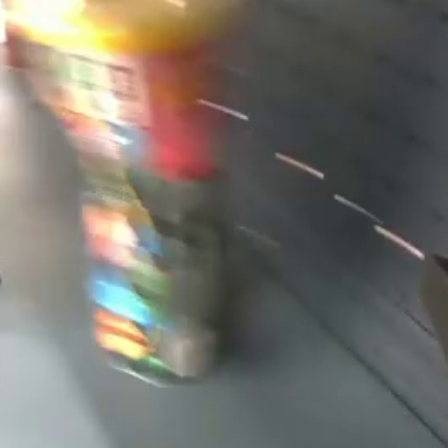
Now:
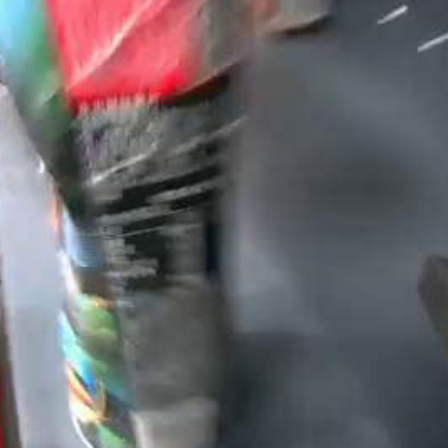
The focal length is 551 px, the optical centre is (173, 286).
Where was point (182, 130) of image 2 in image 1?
moved
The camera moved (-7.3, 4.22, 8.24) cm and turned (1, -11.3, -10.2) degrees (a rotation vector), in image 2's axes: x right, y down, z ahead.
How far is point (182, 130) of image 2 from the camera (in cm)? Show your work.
Match in image 1: it moved, so can't triangulate
Depth ≈ 10.5 cm
